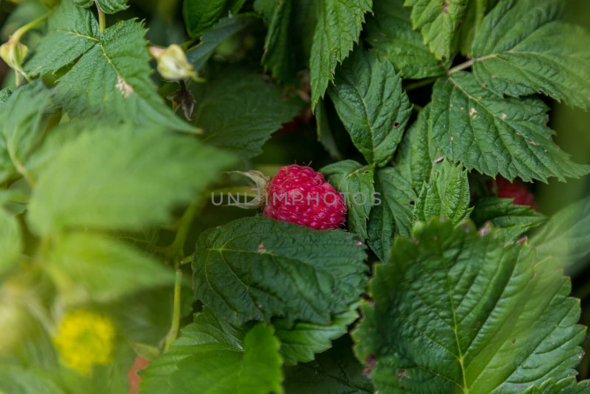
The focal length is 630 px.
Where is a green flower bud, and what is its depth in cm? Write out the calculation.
Pixel: (173, 63)
Edges: (150, 47), (196, 79)
Size in pixels = sqrt((196 - 150)^2 + (79 - 47)^2) = 56 px
Physical size ≈ 1.5 cm
Distance from the camera = focal length * physical size / size in pixels = 630 * 1.5 / 56 = 16.9 cm
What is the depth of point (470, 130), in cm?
20.5
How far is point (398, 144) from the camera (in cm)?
21.6
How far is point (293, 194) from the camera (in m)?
0.201
